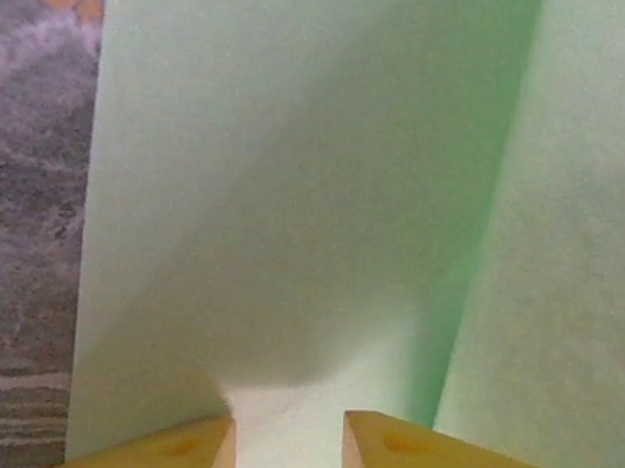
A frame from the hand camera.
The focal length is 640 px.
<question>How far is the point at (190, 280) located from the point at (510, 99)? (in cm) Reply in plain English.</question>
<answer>Looks like 4.8 centimetres.</answer>
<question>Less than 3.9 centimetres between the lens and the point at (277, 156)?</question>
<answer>no</answer>
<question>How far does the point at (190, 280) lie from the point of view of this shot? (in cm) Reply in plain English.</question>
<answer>It's roughly 7.1 centimetres from the lens.</answer>
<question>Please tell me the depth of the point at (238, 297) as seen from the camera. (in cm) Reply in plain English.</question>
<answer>Around 7.6 centimetres.</answer>
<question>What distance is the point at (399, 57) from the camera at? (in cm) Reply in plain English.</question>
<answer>The camera is 7.0 centimetres from the point at (399, 57).</answer>
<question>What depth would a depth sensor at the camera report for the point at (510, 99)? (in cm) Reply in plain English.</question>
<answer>That's 8.4 centimetres.</answer>
